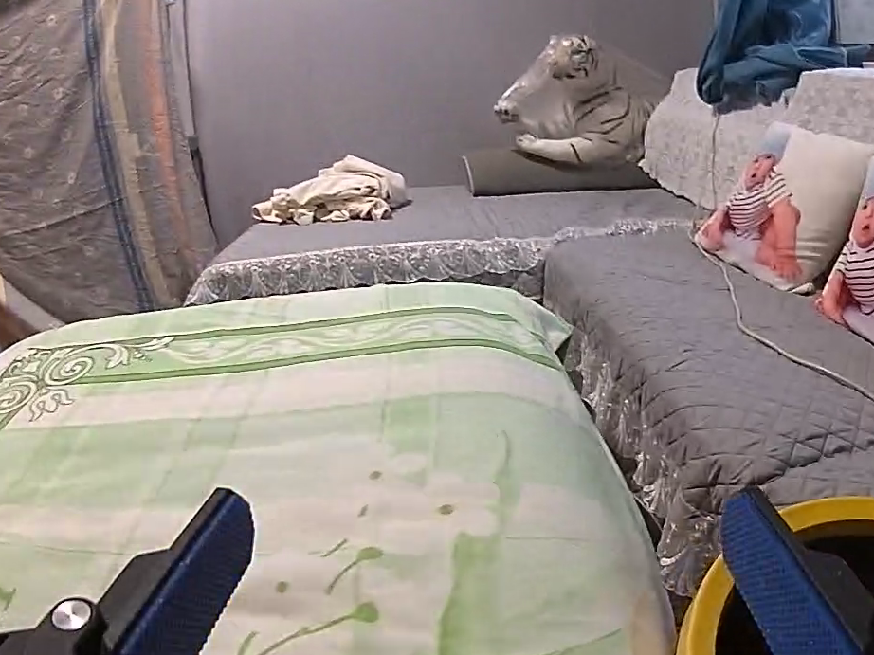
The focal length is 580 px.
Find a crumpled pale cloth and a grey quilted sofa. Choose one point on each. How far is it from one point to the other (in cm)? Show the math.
Crumpled pale cloth: pixel (330, 194), depth ≈ 184.1 cm
Grey quilted sofa: pixel (681, 327), depth ≈ 89.8 cm
Gap in the image plane ≈ 93.9 cm
Depth gap = 184.1 − 89.8 = 94.3 cm
Distance = √(gap in the image plane² + depth gap²) = √(93.9² + 94.3²) = 133.1 cm
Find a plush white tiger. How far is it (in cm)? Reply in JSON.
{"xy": [576, 100], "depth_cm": 210.8}
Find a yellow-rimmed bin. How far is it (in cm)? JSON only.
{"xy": [719, 621], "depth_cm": 27.1}
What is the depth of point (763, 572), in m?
0.089
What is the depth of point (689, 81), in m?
2.015
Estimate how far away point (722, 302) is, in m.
1.008
